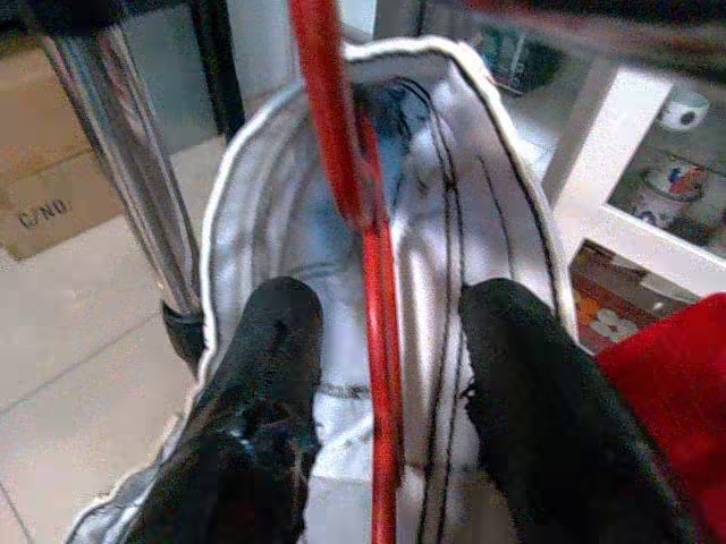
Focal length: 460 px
Q: Ranking the spot at pixel (x=90, y=427) and the spot at pixel (x=315, y=334) by distance from the camera, which comes out farther? Tell me briefly.
A: The spot at pixel (x=90, y=427) is further.
Q: What's the 3D distance the spot at pixel (x=315, y=334) to the spot at pixel (x=596, y=206)? Tell me briefly.
A: They're about 67.6 cm apart.
Q: How far is the spot at pixel (x=57, y=388) from where the picture was taken? Tell me briefly.
A: About 87.7 cm from the camera.
Q: The spot at pixel (x=452, y=387) to the spot at pixel (x=403, y=220), how far? Tell me briefly.
A: About 4.8 cm, straight-line.
